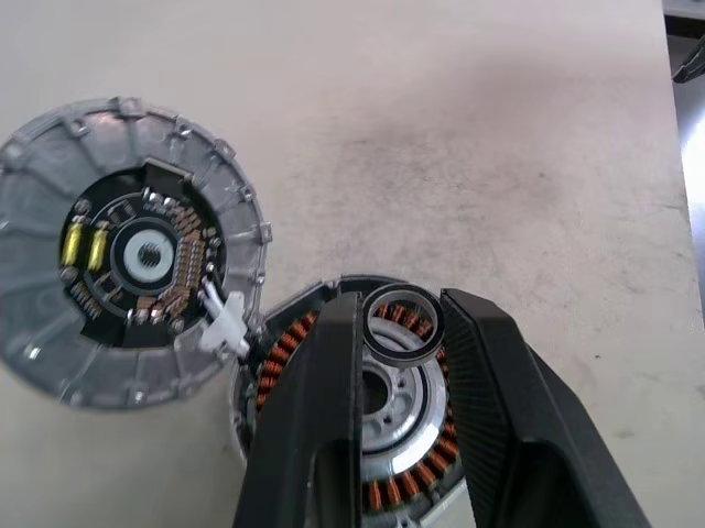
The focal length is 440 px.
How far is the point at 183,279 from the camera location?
0.401 ft

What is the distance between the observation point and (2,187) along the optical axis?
0.305 feet

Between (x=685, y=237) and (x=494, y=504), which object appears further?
(x=685, y=237)

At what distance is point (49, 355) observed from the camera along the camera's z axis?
9.9 cm

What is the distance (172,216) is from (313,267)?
0.333 feet

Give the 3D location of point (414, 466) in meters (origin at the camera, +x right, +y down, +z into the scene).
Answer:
(0.019, 0.062, 0.134)

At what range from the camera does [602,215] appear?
0.752 ft

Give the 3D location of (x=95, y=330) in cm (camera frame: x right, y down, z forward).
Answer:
(-6.4, 1.6, 10.7)

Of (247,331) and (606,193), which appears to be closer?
(247,331)

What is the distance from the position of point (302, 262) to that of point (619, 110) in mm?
228

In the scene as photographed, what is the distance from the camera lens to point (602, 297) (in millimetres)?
201

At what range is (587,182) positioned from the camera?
243mm

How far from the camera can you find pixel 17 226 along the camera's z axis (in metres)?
0.095

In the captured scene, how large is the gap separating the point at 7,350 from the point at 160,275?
3.7cm

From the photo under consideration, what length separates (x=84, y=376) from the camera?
0.104m

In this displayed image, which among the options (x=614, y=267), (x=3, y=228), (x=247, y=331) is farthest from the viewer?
(x=614, y=267)

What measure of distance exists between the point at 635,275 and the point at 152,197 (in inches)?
8.34

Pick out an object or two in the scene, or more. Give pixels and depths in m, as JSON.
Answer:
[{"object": "small white connector", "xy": [226, 323], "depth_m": 0.127}, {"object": "lid", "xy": [121, 252], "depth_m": 0.111}, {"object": "spoked rotor", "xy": [402, 323], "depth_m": 0.137}]
